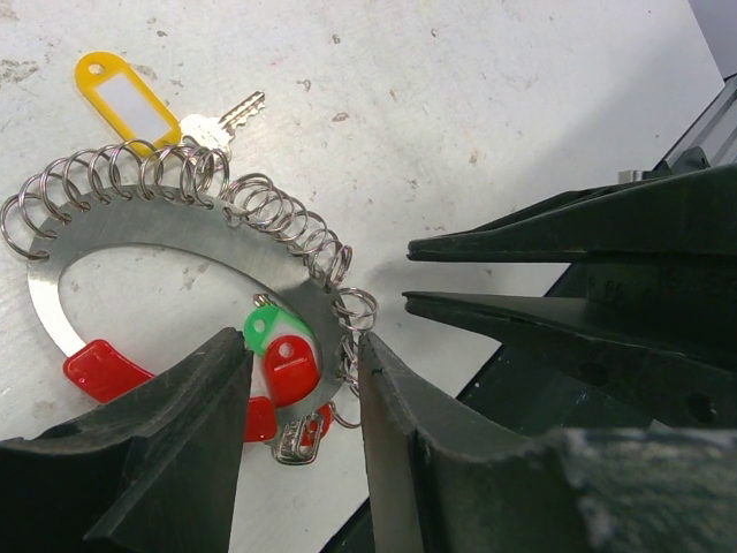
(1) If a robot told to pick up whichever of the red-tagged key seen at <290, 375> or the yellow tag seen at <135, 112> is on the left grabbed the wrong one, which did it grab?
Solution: the red-tagged key
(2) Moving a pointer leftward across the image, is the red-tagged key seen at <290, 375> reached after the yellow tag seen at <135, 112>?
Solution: no
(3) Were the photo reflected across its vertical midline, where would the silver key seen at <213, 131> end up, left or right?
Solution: right
